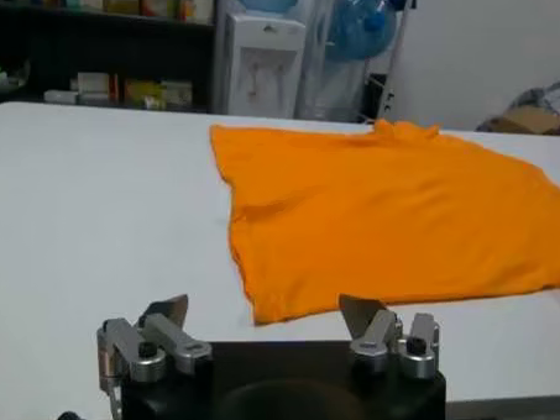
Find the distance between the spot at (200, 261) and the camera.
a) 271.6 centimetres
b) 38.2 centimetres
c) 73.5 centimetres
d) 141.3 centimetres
b) 38.2 centimetres
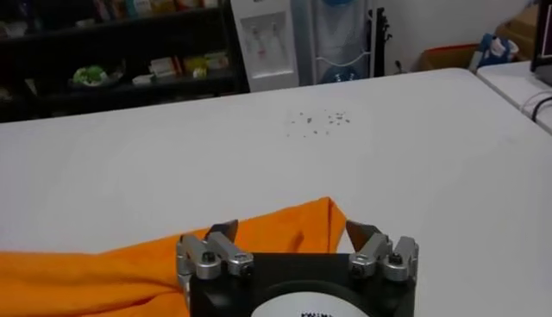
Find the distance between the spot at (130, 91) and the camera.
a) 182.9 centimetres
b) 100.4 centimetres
a) 182.9 centimetres
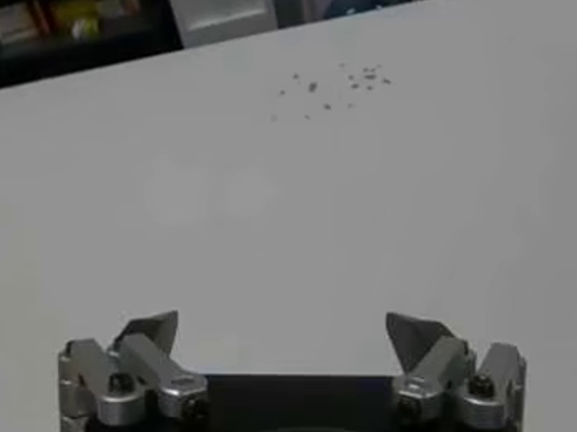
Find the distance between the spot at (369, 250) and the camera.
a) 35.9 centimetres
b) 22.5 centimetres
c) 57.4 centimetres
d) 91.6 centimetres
a) 35.9 centimetres
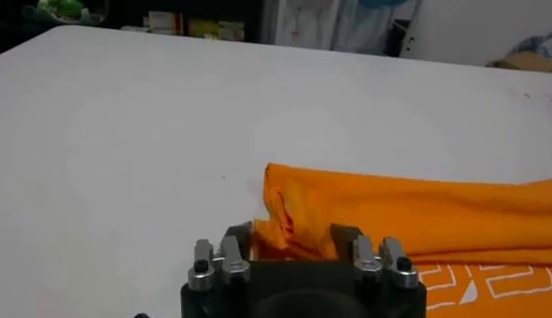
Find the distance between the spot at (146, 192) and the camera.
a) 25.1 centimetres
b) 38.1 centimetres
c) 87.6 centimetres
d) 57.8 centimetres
a) 25.1 centimetres
